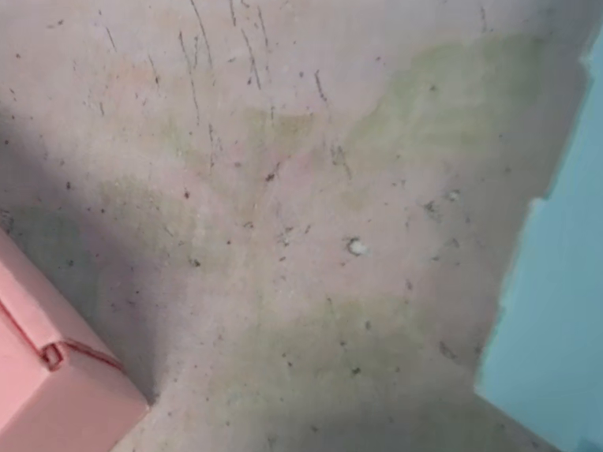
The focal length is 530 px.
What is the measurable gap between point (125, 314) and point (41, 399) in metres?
0.046

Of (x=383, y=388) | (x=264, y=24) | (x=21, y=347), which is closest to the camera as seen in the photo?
(x=21, y=347)

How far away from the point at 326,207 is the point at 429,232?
2.5 cm

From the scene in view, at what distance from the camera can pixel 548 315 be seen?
0.117 m

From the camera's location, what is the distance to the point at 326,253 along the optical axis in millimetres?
146

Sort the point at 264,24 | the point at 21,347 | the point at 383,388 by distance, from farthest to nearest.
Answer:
1. the point at 264,24
2. the point at 383,388
3. the point at 21,347

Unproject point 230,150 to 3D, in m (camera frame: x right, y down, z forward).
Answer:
(-0.021, -0.020, 0.156)

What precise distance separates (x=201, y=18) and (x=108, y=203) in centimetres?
6.2

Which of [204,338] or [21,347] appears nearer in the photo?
[21,347]

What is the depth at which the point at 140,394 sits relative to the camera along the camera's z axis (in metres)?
0.132

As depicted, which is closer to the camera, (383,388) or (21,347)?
(21,347)

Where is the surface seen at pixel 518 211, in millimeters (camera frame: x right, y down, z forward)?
(48, -2, 149)

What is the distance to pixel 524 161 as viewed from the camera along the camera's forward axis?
153 mm

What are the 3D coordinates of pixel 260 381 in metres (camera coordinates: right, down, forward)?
(-0.011, 0.037, 0.136)

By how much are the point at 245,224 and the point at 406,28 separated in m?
0.066

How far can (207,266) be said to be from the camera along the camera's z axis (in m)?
0.146

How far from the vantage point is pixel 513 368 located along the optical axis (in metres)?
0.112

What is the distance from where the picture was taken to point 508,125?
6.15 inches

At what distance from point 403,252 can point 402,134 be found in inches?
1.18

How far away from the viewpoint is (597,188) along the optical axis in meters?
0.125

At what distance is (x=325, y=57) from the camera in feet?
0.539

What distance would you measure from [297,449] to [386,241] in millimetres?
53
